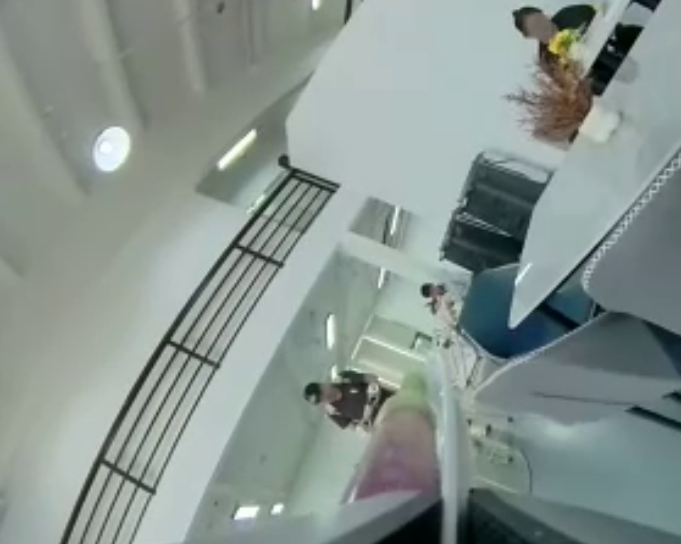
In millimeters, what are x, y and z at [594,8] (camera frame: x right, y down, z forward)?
(1536, -1878, 1848)

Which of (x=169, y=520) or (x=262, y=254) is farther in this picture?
(x=262, y=254)

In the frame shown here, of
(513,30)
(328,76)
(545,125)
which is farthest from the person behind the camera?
(328,76)

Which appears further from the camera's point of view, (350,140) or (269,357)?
(350,140)

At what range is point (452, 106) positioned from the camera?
12.702ft

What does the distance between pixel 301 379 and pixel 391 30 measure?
17.240 feet

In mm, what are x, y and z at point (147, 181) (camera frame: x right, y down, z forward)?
(-3037, -1412, 5852)

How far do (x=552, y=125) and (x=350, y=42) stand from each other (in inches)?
153.25

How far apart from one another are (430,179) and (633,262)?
4.661 metres

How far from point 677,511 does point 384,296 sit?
8502mm

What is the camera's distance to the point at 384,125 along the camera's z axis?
4.567 meters

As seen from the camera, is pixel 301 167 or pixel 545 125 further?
pixel 301 167

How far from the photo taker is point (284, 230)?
18.132 feet

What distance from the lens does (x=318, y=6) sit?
801.8cm

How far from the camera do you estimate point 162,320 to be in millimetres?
4698

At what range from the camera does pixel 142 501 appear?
3611 millimetres

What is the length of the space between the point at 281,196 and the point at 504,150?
3.346 metres

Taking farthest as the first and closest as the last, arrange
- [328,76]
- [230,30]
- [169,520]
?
[230,30], [328,76], [169,520]

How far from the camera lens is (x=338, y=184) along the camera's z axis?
5908 millimetres

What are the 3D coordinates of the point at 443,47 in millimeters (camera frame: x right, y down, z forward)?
(915, -2346, 3470)

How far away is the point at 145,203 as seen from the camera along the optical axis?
222.19 inches

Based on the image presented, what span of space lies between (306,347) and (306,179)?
2664mm

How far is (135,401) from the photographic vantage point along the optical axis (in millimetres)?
4200
